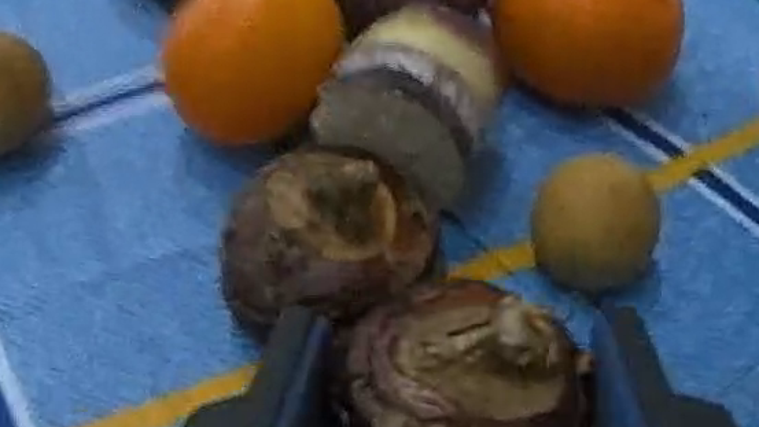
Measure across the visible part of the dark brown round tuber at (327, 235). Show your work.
True size ≈ 3.8 cm
Edges: (220, 247), (435, 224)
Size in pixels = √((435 - 220)² + (247 - 224)²) = 216 px
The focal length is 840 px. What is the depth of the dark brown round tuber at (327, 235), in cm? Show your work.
Distance from the camera = focal length × true size / size in pixels = 840 × 3.8 / 216 = 14.8 cm
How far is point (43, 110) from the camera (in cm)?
16.4
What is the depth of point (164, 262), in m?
0.152
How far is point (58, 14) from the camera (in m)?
0.200
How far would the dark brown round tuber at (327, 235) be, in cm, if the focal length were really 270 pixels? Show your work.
Distance from the camera = focal length × true size / size in pixels = 270 × 3.8 / 216 = 4.8 cm
